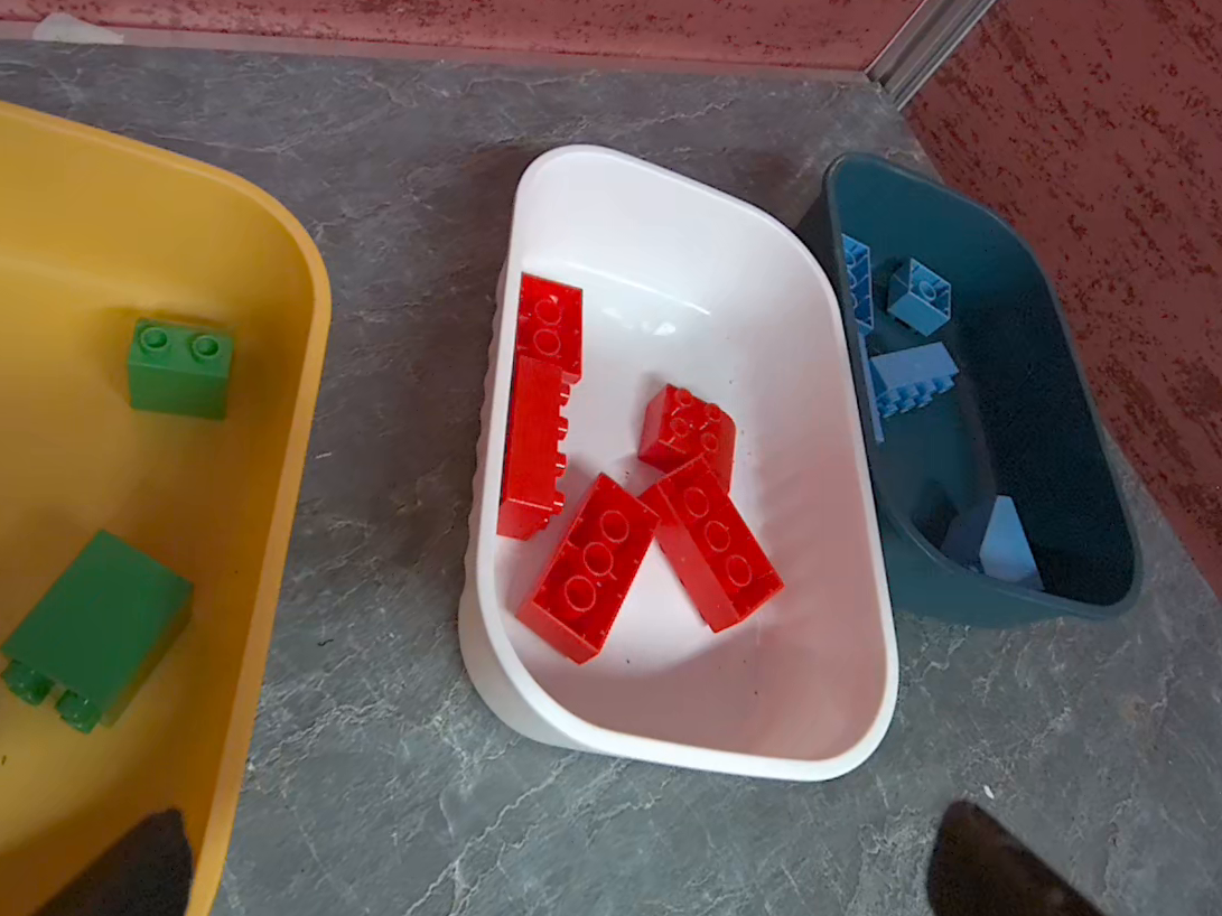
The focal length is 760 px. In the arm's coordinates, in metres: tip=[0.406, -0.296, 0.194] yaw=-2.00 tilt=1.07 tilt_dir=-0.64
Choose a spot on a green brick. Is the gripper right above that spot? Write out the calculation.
Green brick: pixel (93, 636)
Where the gripper would land: (337, 906)
Gap right in the picture ≈ -0.081 m
Gap up in the picture ≈ 0.060 m
Picture right, in the arm's axes = (cos(yaw), sin(yaw)) = (cos(-2.00), sin(-2.00)) = (-0.416, -0.909)
Picture up, in the arm's axes = (-sin(yaw), cos(yaw)) = (0.909, -0.416)
Move = gap right × picture right + gap up × picture up = -0.081 × (-0.416, -0.909) + 0.060 × (0.909, -0.416) = (0.088, 0.049) m
New position = tip + move = (0.406, -0.296) + (0.088, 0.049) = (0.494, -0.247) m
Length of the move = √(0.088² + 0.049²) = 0.101 m
Lined up (within 0.02 m)? 0.101 ≥ 0.02, so no
